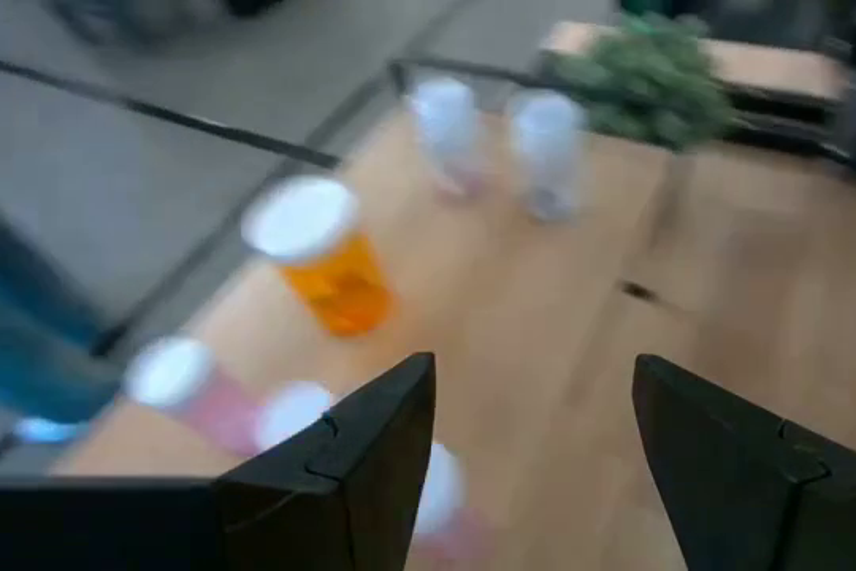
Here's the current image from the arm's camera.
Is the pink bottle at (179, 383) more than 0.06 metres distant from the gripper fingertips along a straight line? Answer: Yes
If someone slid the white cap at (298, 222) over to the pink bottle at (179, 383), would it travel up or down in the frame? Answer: Down
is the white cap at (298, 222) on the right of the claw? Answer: No
